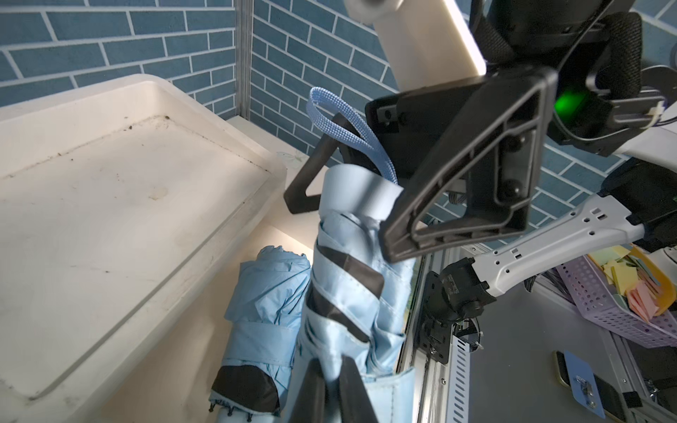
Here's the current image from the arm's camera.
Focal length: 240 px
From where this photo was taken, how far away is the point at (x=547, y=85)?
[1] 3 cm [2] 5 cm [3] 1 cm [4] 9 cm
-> [4] 9 cm
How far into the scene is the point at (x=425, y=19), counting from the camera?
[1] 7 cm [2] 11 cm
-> [2] 11 cm
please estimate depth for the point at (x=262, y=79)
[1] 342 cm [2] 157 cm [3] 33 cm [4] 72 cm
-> [4] 72 cm
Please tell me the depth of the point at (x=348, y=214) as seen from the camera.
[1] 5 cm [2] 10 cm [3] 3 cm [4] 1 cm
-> [2] 10 cm
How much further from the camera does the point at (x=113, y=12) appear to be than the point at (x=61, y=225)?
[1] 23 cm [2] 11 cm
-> [1] 23 cm
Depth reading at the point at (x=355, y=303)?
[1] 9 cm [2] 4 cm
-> [1] 9 cm
